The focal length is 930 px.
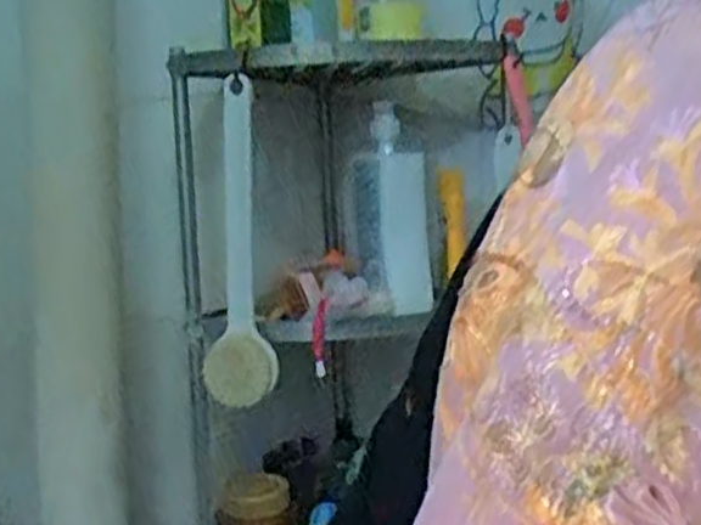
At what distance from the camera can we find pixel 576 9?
1.09 meters

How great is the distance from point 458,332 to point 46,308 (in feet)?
3.74

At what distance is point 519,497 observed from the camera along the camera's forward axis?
0.22 metres

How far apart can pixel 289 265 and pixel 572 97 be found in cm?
91.4

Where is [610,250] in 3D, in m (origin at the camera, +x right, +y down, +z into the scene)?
(0.061, -0.003, 0.222)

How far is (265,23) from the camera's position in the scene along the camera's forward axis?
1067 millimetres

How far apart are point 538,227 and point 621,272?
32mm

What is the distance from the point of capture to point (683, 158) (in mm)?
221

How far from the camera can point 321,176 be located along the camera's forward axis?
3.853 feet

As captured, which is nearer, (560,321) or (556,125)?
(560,321)

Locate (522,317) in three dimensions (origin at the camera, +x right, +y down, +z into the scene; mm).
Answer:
(42, 14, 229)

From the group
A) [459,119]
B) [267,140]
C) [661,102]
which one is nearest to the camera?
[661,102]

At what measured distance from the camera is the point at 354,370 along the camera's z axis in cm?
124.7

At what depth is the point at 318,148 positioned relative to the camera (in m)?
1.16

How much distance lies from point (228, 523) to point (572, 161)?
91.1 centimetres

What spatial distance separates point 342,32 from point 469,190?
254 millimetres

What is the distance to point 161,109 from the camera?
138.5cm

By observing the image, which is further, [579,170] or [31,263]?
[31,263]

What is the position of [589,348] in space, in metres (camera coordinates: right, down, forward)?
(0.054, 0.019, 0.213)

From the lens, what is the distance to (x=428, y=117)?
1108mm

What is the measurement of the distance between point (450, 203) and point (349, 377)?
0.963 ft

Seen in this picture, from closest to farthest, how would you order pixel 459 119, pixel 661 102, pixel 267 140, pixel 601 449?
pixel 601 449 < pixel 661 102 < pixel 267 140 < pixel 459 119

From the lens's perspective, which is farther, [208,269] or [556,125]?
[208,269]
